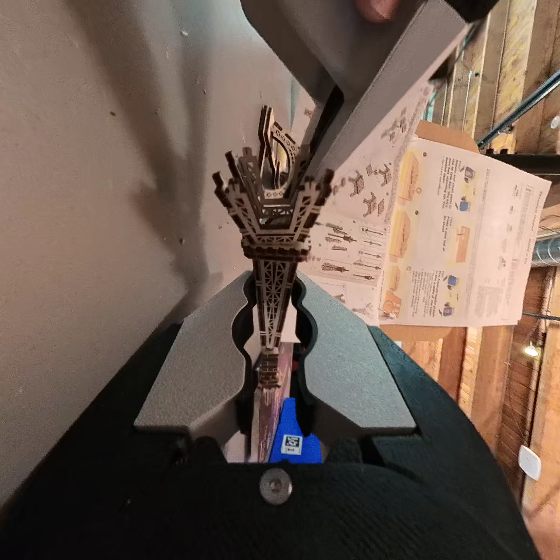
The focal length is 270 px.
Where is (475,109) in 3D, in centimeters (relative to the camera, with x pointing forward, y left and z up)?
(525.5, -354.7, 304.9)

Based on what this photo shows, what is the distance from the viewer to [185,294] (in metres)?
0.111

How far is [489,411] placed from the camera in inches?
155.63

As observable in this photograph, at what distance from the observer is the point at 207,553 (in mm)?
39

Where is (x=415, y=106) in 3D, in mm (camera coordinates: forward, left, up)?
(363, -170, 215)

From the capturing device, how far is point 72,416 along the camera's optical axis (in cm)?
6.1

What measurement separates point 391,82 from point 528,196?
0.650m

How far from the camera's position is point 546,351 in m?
2.803

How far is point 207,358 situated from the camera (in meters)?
0.079

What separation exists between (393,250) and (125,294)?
0.419 meters

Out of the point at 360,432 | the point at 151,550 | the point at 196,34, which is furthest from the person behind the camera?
the point at 196,34

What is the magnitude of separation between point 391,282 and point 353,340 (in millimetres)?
378

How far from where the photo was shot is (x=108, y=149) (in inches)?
2.72

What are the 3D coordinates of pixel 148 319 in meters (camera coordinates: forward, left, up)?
(0.088, 0.043, -0.014)

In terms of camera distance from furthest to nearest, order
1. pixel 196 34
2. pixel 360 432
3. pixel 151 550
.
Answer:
pixel 196 34
pixel 360 432
pixel 151 550

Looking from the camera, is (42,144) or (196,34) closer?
(42,144)

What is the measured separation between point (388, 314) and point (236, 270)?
336 mm

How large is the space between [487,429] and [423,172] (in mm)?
5089

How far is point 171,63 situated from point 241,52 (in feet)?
0.279

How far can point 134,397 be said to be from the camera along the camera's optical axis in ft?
0.219

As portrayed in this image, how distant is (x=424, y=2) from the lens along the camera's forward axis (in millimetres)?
70

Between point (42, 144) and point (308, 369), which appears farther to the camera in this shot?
point (308, 369)
